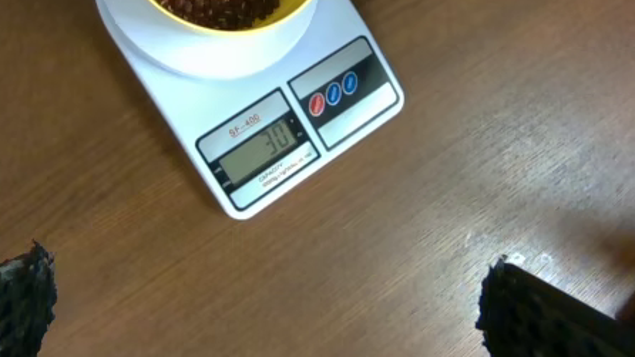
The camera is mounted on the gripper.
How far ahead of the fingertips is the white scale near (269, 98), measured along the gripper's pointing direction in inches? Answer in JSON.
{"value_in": 8.4}
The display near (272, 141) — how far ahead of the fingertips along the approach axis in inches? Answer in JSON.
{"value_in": 8.0}
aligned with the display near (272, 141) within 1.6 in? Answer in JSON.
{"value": false}
